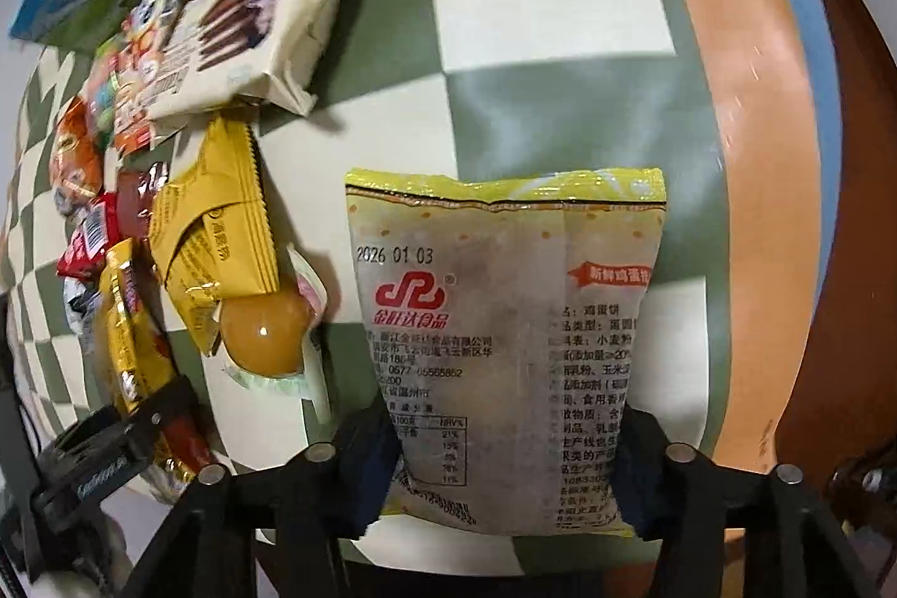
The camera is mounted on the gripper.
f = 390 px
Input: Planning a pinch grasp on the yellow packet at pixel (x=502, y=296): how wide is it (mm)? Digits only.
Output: 60
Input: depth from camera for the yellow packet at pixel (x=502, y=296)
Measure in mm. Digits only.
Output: 83
